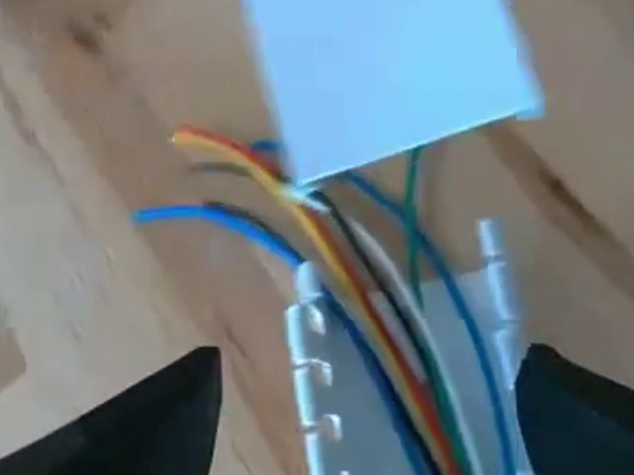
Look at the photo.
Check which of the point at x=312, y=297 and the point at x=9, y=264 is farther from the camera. The point at x=9, y=264 is further away.
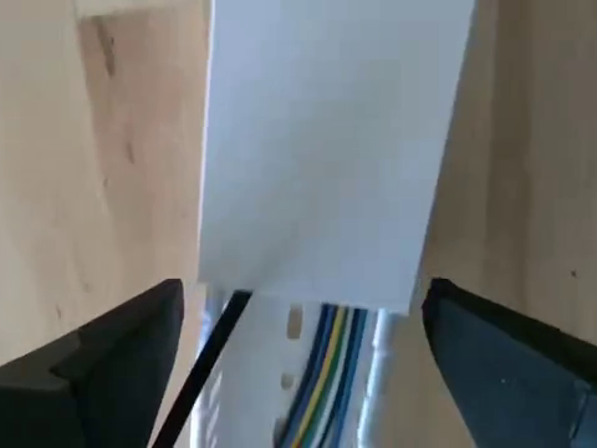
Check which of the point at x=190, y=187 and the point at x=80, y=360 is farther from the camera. The point at x=190, y=187 is further away.
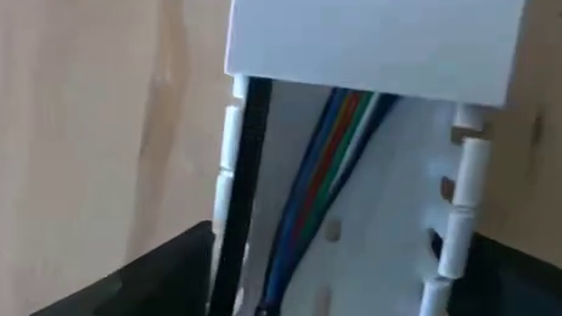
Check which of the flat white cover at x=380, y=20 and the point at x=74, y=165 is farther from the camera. The point at x=74, y=165 is further away.
